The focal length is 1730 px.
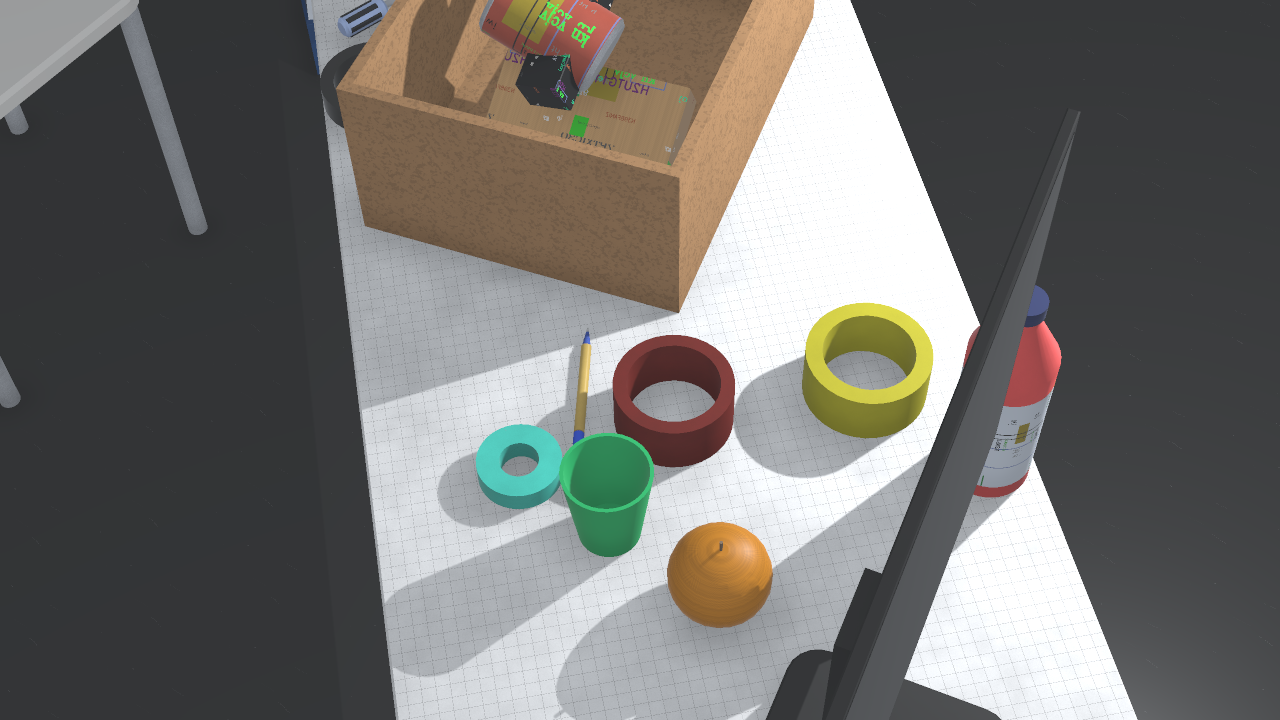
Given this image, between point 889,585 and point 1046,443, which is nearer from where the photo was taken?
point 889,585

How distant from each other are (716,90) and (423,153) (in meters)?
0.251

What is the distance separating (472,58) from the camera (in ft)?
5.500

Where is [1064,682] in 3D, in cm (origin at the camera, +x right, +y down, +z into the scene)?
(31.4, 23.8, 128.2)

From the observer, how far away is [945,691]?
1279mm

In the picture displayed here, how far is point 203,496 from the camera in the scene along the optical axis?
2307 millimetres

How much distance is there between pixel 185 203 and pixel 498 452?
1.304 m

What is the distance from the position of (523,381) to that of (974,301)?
1.190m

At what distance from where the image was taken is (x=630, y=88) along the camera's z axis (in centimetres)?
155.9

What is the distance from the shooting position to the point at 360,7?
1.710m

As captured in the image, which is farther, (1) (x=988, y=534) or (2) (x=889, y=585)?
(1) (x=988, y=534)

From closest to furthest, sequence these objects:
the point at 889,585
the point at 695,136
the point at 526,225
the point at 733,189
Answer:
the point at 889,585 < the point at 695,136 < the point at 526,225 < the point at 733,189

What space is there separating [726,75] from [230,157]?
56.65 inches

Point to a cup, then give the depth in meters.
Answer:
(607, 485), 1.361 meters

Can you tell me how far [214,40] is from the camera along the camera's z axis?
9.331 feet

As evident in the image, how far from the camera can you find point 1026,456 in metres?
1.346

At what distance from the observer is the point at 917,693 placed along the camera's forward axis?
1267 mm

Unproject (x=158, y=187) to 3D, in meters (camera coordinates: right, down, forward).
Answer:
(-0.735, -0.263, 2.647)
